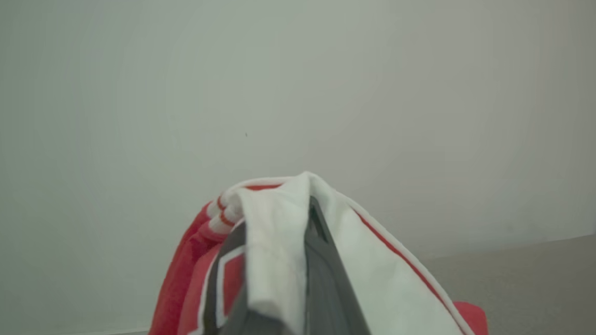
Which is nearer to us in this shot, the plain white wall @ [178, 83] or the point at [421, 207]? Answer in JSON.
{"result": "plain white wall @ [178, 83]"}
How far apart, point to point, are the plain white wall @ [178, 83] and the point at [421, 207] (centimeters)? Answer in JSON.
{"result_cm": 72.5}
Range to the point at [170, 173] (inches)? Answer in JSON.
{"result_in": 24.1}
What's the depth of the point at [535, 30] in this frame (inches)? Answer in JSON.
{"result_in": 27.6}
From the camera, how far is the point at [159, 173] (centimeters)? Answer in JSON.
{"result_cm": 60.8}
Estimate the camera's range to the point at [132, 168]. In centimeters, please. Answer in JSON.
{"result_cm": 59.6}
